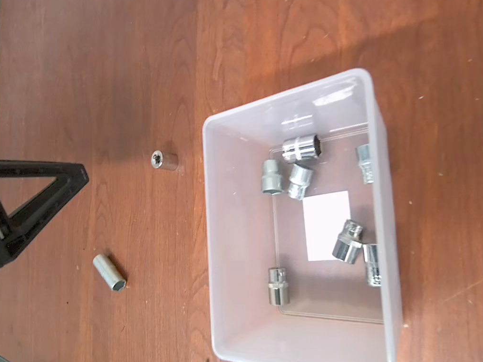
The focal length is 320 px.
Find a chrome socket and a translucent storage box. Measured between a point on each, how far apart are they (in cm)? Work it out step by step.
Chrome socket: pixel (347, 249), depth: about 21.9 cm
Translucent storage box: pixel (334, 330), depth: about 21.5 cm
Difference in the image plane: about 5.1 cm
Depth difference = 21.9 - 21.5 = 0.4 cm
Total distance = sqrt(difference in the image plane^2 + depth difference^2) = sqrt(5.1^2 + 0.4^2) = 5.1 cm
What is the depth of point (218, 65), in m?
0.299
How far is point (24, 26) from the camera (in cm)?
54.4
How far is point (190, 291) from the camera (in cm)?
31.1
